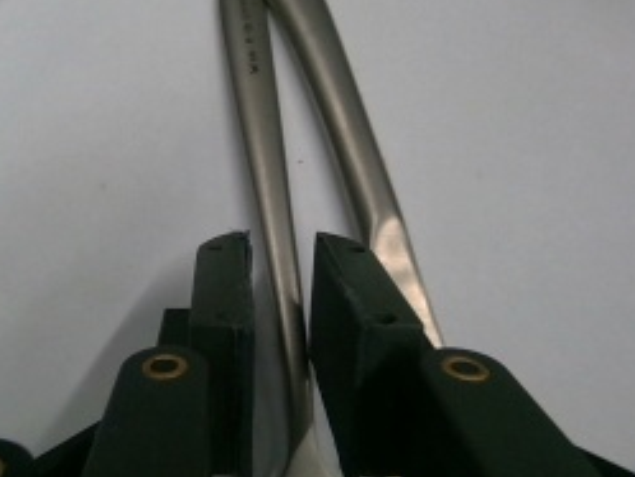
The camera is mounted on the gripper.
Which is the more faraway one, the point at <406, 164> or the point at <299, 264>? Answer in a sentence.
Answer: The point at <406, 164> is the farther one.
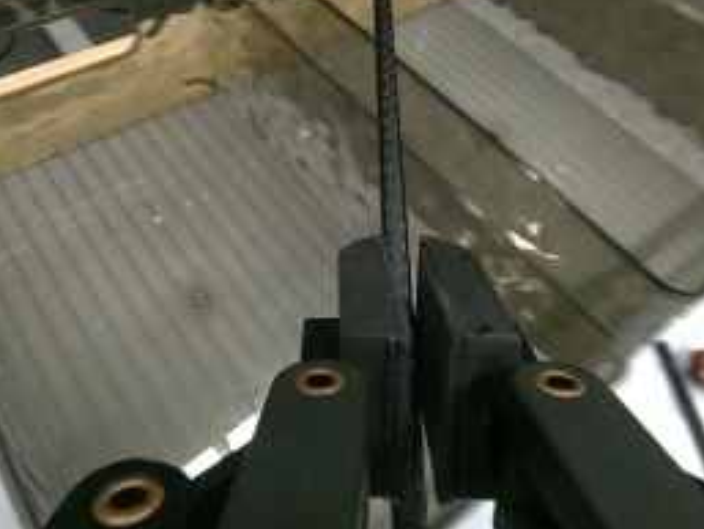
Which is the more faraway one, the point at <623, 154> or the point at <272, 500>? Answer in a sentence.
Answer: The point at <623, 154> is the farther one.
